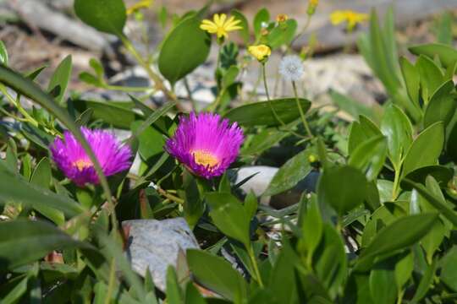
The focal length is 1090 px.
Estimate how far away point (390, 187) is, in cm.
83.2
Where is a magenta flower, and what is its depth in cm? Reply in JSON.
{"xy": [82, 162], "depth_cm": 72.5}
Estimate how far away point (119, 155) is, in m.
0.732
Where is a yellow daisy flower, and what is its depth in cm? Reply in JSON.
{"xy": [220, 25], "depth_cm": 91.7}
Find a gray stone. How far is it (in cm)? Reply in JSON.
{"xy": [157, 245], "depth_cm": 73.8}
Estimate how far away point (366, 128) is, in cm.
81.8
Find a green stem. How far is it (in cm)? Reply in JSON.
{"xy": [148, 69], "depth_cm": 99.9}
